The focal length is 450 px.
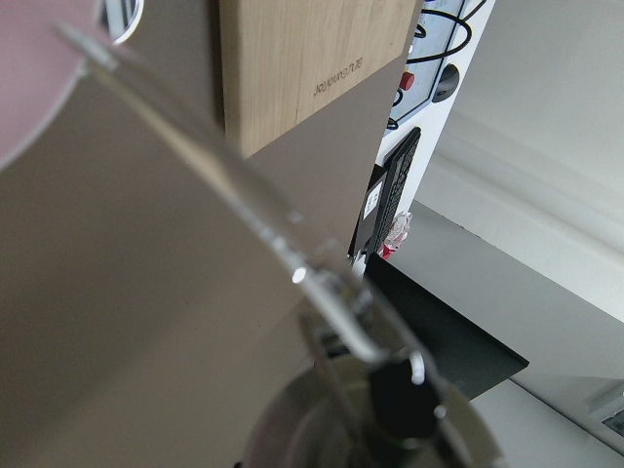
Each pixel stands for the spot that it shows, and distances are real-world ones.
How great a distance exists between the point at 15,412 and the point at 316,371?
0.22 meters

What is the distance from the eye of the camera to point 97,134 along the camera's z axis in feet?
0.78

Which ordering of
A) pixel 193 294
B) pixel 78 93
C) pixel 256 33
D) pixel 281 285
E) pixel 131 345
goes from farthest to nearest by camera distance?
pixel 281 285
pixel 193 294
pixel 131 345
pixel 256 33
pixel 78 93

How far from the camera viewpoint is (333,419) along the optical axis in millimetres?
211

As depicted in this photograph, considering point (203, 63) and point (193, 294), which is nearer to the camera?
point (203, 63)

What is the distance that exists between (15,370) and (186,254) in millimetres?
141

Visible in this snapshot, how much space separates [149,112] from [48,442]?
287mm

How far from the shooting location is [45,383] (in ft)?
1.04

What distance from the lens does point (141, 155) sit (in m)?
0.27

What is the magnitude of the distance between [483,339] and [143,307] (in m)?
0.60

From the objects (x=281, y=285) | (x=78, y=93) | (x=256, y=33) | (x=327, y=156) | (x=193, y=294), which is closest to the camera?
(x=78, y=93)

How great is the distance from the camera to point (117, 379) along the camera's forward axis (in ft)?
1.30

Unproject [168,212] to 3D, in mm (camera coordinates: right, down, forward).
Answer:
(-104, -15, 324)

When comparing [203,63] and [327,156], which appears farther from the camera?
[327,156]

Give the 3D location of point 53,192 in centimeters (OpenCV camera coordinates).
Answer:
(-13.7, -2.1, 23.6)

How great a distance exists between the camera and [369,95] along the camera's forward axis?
0.50 metres

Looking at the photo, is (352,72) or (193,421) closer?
(352,72)

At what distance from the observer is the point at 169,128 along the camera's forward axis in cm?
26.7

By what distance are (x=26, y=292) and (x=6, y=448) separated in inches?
5.82

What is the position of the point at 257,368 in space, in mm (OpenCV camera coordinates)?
(-90, 221, 737)

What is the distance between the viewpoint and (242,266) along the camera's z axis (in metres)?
0.48

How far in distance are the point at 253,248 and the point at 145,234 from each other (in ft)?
0.55

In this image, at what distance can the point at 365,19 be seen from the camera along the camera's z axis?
1.211 ft
